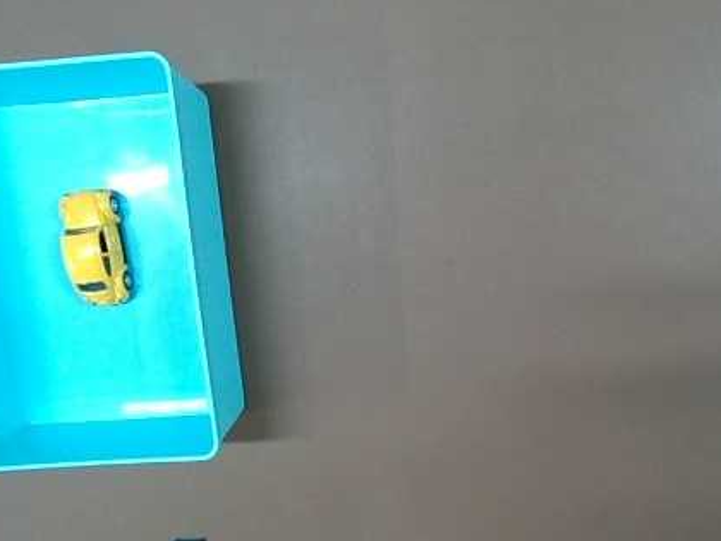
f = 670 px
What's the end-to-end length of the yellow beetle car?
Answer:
101 mm
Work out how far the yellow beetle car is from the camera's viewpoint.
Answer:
576 mm
